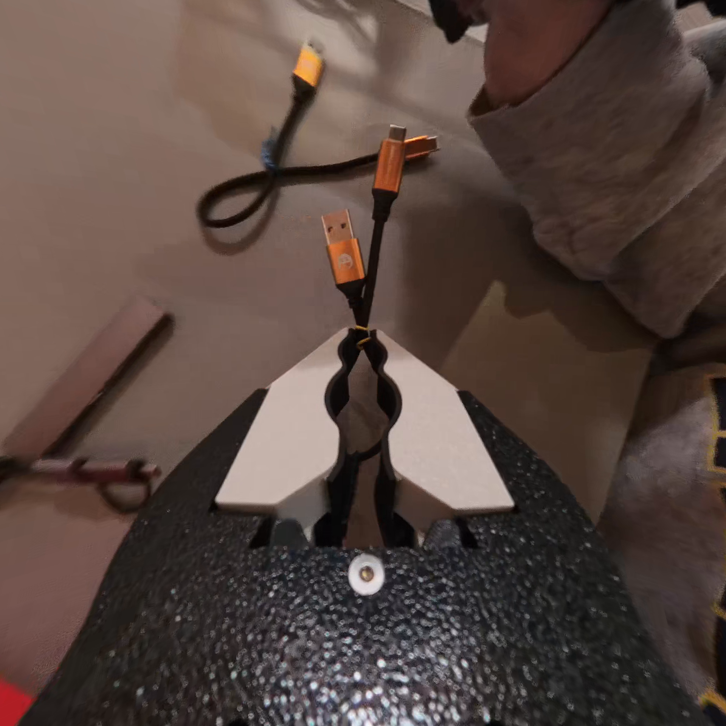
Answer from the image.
The distance between the camera and the point at (608, 179) comes out to 14 centimeters.
The distance between the lens and the point at (293, 390) is 10 centimeters.
Given the point at (624, 218) and the point at (548, 453), the farther one from the lens is the point at (548, 453).
In the real scene, the point at (548, 453) and the point at (413, 72) are separated by 27 centimeters, point to point.
The point at (39, 85) is at a depth of 19 centimeters.
The distance of the point at (608, 179) from the point at (39, 85) is about 33 centimeters.
The distance between the lens and the point at (413, 72) is 21 centimeters.
